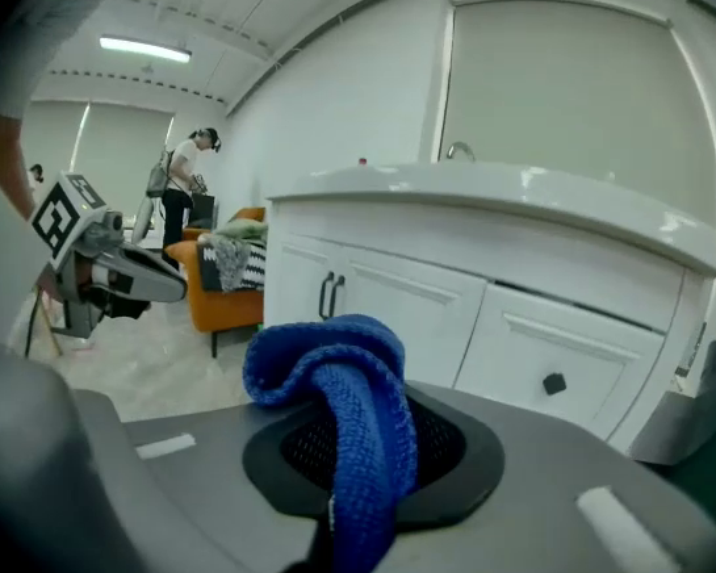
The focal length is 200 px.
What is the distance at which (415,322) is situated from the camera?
1.055 feet

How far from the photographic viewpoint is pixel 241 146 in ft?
7.308

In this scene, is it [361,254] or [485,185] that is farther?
[361,254]

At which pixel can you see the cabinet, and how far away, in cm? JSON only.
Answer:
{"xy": [484, 320], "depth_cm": 24.6}

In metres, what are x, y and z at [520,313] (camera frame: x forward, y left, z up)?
(0.211, -0.213, -0.038)

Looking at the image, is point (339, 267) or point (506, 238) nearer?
point (506, 238)

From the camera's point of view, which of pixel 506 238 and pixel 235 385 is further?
pixel 235 385

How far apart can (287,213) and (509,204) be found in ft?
1.734

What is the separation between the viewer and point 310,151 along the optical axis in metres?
1.216

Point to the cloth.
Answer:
(346, 418)

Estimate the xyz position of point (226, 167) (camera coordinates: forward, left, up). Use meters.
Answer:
(2.638, 2.160, 1.875)

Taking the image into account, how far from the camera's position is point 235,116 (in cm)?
259.0

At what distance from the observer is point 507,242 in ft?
0.712

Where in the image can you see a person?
(188, 188)

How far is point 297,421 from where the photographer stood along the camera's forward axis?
0.204 feet

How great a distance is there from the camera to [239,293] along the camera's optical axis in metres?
0.907

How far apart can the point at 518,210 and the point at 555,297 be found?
12.3cm

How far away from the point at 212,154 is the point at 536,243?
4.535 metres

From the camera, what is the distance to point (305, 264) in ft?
1.645

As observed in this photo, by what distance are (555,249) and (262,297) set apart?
1126 mm
